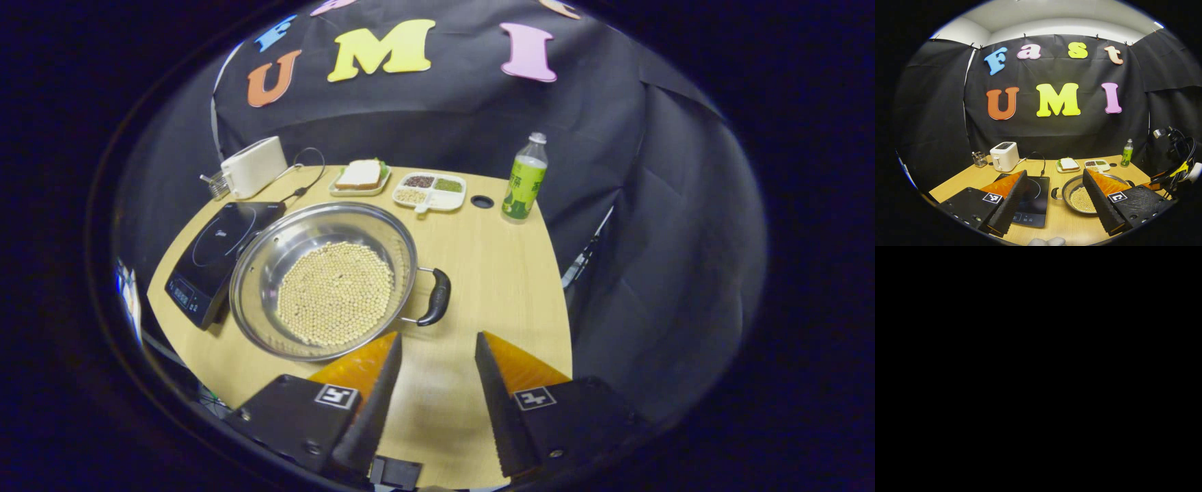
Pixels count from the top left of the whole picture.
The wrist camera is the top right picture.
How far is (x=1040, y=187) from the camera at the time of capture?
0.402 m

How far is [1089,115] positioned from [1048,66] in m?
0.592

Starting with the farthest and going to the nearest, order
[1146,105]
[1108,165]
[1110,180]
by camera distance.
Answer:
[1146,105], [1108,165], [1110,180]

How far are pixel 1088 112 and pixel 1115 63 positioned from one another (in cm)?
67.5

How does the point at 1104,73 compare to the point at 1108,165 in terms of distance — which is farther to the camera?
the point at 1104,73

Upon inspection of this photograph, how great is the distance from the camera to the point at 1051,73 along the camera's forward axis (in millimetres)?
829

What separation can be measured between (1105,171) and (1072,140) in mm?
410

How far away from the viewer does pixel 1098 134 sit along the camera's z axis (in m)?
0.794

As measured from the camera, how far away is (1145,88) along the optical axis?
0.602 m

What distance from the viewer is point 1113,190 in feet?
0.217

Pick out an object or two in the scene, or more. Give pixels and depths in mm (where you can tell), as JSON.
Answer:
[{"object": "cooktop", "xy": [1035, 199], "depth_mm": 320}, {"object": "pot", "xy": [1067, 191]}]

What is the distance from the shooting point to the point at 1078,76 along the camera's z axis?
0.802 m

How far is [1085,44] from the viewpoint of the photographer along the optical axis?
0.740 metres

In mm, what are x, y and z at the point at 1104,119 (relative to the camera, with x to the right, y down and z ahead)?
(535, -29, 777)

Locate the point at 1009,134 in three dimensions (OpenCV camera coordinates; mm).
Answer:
(-255, 108, 905)

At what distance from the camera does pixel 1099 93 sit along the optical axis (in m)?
0.775

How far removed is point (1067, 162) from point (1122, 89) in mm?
842

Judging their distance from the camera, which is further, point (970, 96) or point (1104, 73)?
point (970, 96)
